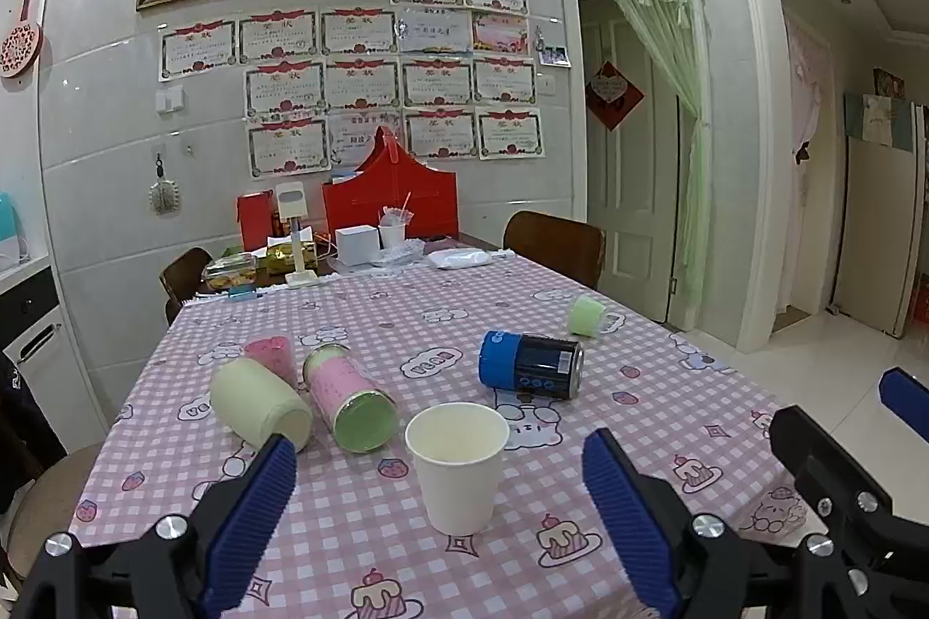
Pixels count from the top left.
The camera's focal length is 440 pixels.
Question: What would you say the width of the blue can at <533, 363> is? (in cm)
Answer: 6.3 centimetres.

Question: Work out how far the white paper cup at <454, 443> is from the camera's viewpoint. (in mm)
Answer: 330 millimetres.

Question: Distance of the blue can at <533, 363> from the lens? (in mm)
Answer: 468 millimetres.

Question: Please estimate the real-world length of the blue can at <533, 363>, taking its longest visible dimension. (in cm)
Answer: 11.4 centimetres.

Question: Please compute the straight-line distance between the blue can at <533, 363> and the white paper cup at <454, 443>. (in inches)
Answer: 6.8 inches.

